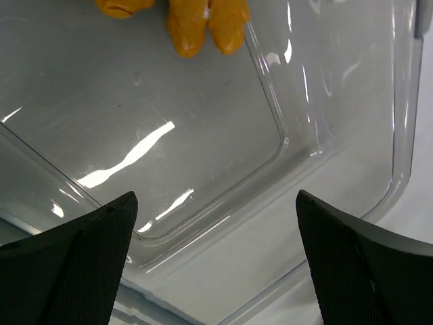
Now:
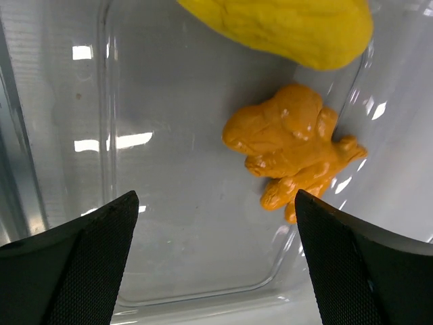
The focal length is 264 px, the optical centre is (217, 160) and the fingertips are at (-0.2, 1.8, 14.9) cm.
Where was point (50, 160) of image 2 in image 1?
out of view
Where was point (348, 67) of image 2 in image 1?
out of view
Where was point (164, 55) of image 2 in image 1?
out of view
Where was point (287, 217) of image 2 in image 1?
[221, 49]
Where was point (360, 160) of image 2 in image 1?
out of view
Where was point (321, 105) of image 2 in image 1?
out of view
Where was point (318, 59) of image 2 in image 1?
out of view
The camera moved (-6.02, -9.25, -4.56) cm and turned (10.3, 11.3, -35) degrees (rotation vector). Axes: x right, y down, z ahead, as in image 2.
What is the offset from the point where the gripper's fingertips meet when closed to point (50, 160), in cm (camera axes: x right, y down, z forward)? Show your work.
Match in image 1: out of view, so can't triangulate
Depth by eye ≈ 17.5 cm
Right of the camera = (x − centre x) × depth / focal length = (50 − 217) × 17.5 / 264 = -11.1 cm
Down from the camera = (y − centre y) × depth / focal length = (160 − 160) × 17.5 / 264 = 0.0 cm
Offset = (right, down, depth) − fingertips = (-11.1, 0.0, 17.5) − (-0.2, 1.8, 14.9) = (-10.9, -1.8, 2.6) cm
If I closed now, would that point be between the fingertips? no
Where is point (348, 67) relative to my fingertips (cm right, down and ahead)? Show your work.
Match in image 1: out of view, so can't triangulate
Depth by eye ≈ 19.2 cm
Right of the camera = (x − centre x) × depth / focal length = (348 − 217) × 19.2 / 264 = 9.5 cm
Down from the camera = (y − centre y) × depth / focal length = (67 − 160) × 19.2 / 264 = -6.8 cm
Offset = (right, down, depth) − fingertips = (9.5, -6.8, 19.2) − (-0.2, 1.8, 14.9) = (9.7, -8.6, 4.3) cm
If I closed now, would that point be between the fingertips? no
